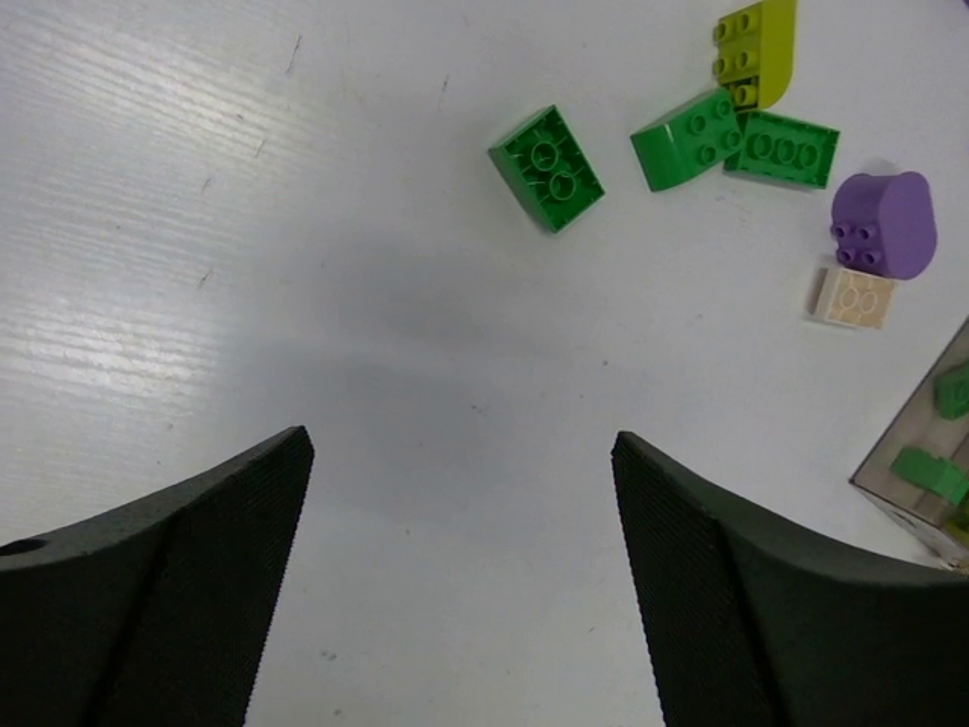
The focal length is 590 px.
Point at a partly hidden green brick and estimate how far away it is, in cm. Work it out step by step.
Pixel: (954, 382)
Opposite edges: (951, 371), (951, 418)
Size in pixels = 418 − 371 = 47 px
Actual size ≈ 3.3 cm
Distance from the camera = focal length × actual size ÷ size in pixels = 590 × 3.3 ÷ 47 = 41.4 cm
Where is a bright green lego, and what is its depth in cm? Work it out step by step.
Pixel: (539, 159)
Opposite edges: (519, 127), (577, 215)
Size in pixels = √((577 − 519)² + (215 − 127)²) = 105 px
Actual size ≈ 4.9 cm
Distance from the camera = focal length × actual size ÷ size in pixels = 590 × 4.9 ÷ 105 = 27.5 cm
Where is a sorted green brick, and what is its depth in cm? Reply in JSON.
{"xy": [785, 150], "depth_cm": 32.0}
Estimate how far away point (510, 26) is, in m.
0.27
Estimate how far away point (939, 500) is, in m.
0.41
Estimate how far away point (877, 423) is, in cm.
41.0
